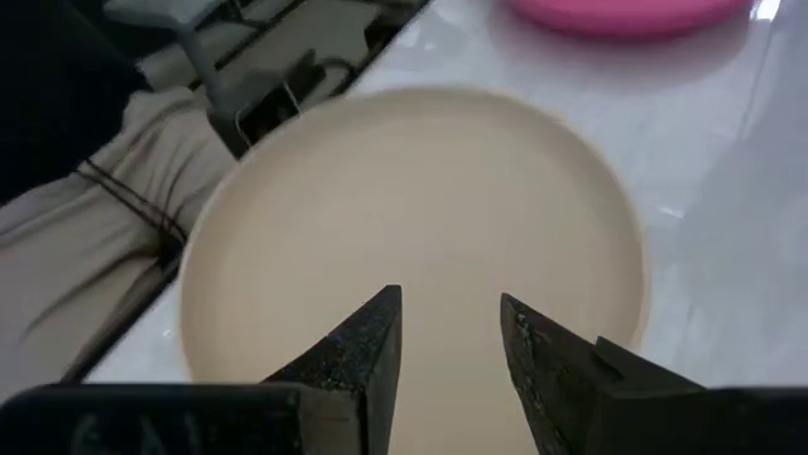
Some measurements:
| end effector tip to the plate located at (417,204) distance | 126 mm. |
